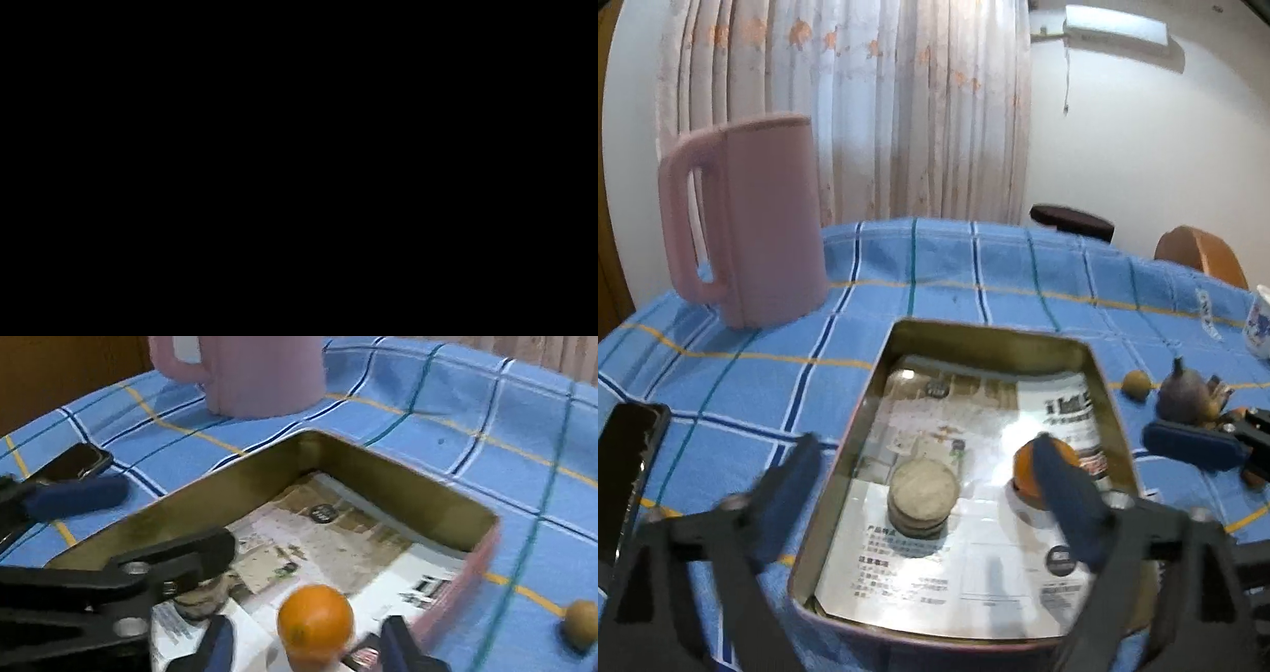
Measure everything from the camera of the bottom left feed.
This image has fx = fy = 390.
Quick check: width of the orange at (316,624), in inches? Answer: 1.2 in
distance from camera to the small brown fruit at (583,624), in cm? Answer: 15.8 cm
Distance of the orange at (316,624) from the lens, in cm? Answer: 15.0 cm
